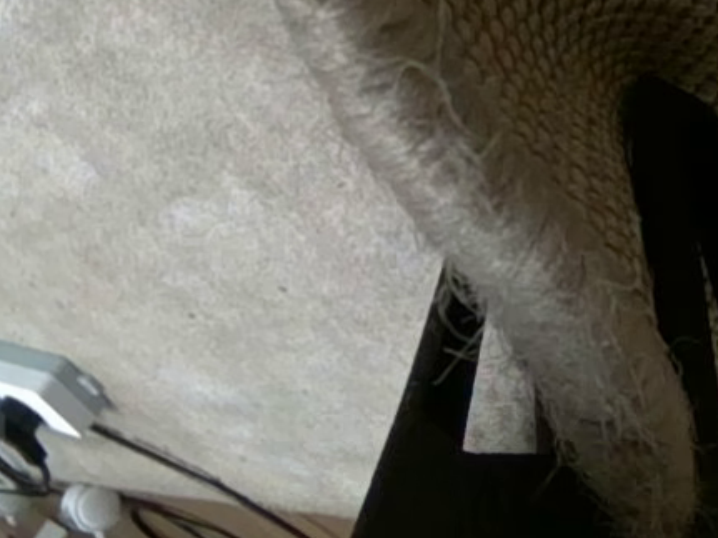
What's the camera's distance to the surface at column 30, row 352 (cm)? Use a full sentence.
The surface at column 30, row 352 lies at roughly 78.7 cm from the camera.
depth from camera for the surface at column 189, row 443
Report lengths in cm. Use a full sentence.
The surface at column 189, row 443 sits 79.5 cm from the camera.
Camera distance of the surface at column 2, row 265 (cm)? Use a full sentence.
The camera is separated from the surface at column 2, row 265 by 67.7 cm.
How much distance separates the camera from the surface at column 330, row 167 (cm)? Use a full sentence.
The z-distance from the camera to the surface at column 330, row 167 is 41.0 cm.
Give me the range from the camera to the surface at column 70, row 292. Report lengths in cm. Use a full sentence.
The z-distance from the camera to the surface at column 70, row 292 is 66.0 cm.
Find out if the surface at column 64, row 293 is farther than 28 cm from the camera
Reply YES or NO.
YES
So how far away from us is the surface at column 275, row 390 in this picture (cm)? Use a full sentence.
The distance from the camera to the surface at column 275, row 390 comes out to 62.7 cm.
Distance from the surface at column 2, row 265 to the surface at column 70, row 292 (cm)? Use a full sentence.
A string stretched from the surface at column 70, row 292 to the surface at column 2, row 265 would measure 4.9 cm.
